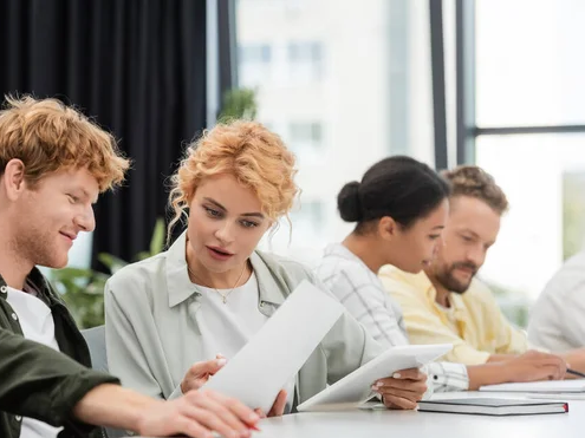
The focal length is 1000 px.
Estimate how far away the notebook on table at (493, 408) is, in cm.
195.7
